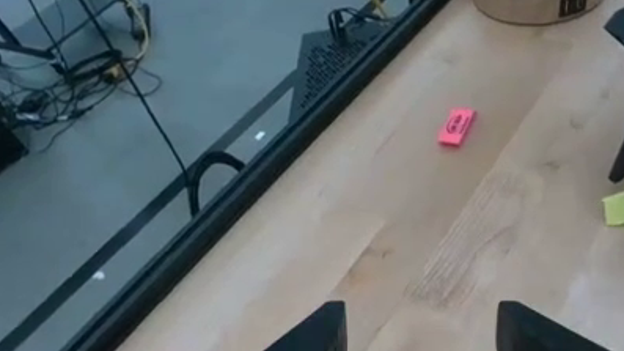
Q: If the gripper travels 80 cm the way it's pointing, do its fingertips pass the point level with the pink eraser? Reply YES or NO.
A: YES
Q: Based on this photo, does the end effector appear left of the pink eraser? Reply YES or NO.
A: YES
